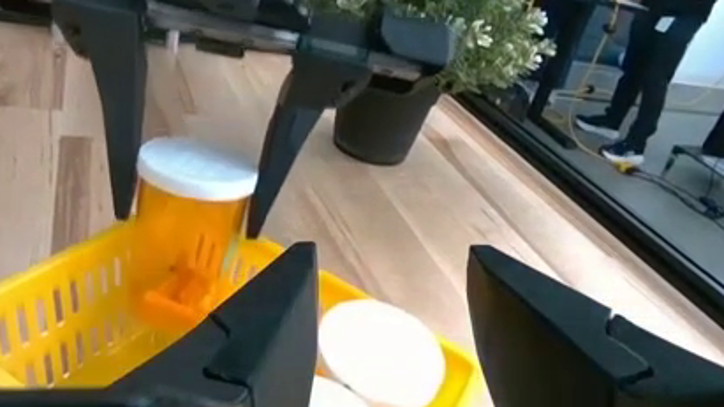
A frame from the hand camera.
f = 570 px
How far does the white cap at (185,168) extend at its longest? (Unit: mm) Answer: I make the white cap at (185,168) about 43 mm.
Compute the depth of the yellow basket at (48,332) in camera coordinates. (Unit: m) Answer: 0.210 m from the camera.
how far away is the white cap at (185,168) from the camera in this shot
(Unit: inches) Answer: That's 8.0 in.
